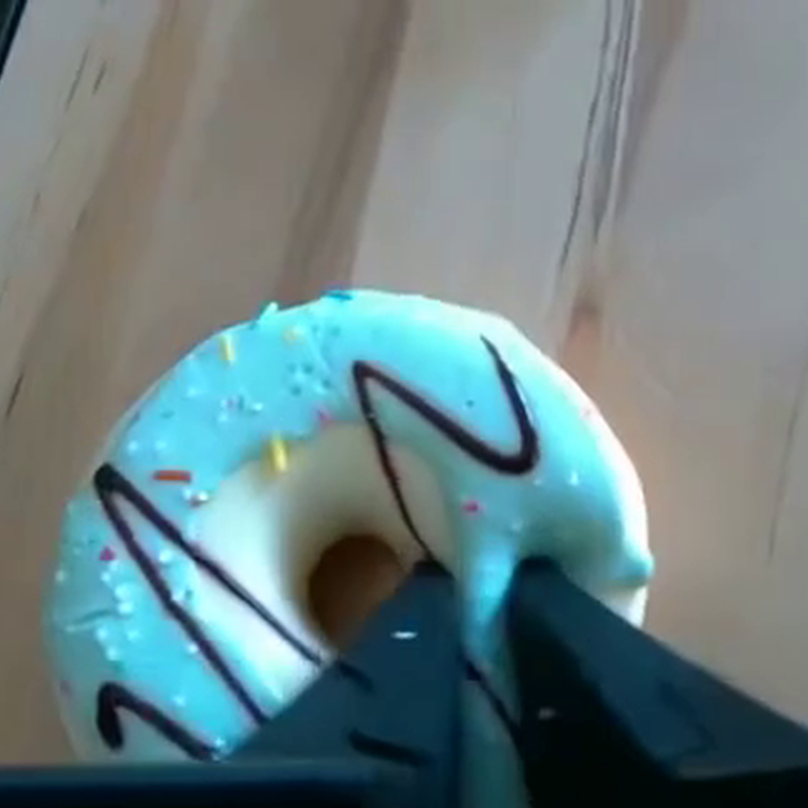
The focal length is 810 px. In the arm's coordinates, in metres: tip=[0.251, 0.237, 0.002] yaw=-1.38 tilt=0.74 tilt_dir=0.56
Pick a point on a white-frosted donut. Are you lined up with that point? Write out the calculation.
White-frosted donut: pixel (351, 539)
Going straight down, the gripper lands at: (513, 605)
Offset right in the image ≈ -0.017 m
Offset up in the image ≈ 0.006 m
Image right, in the arm's axes = (cos(yaw), sin(yaw)) = (cos(-1.38), sin(-1.38)) = (0.190, -0.982)
Image up, in the arm's axes = (-sin(yaw), cos(yaw)) = (0.982, 0.190)
Move = offset right × image right + offset up × image up = -0.017 × (0.190, -0.982) + 0.006 × (0.982, 0.190) = (0.003, 0.018) m
New position = tip + move = (0.251, 0.237) + (0.003, 0.018) = (0.254, 0.255) m
Distance to move = √(0.003² + 0.018²) = 0.018 m
Lined up (within 0.02 m)? 0.018 < 0.02, so yes
